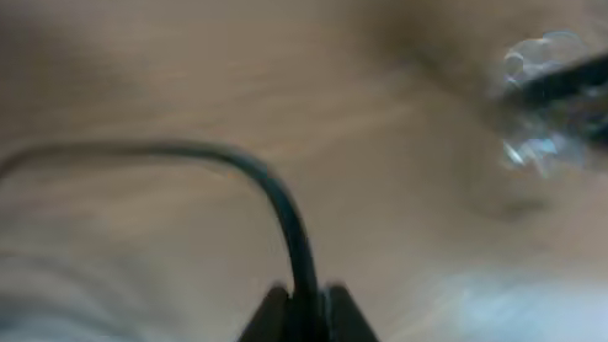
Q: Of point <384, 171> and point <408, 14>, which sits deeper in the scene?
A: point <408, 14>
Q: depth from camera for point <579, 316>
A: 52.0 cm
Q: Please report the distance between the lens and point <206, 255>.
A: 25.4 cm
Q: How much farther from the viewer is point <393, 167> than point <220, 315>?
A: 11.3 cm
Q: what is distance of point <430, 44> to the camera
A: 43.3 cm
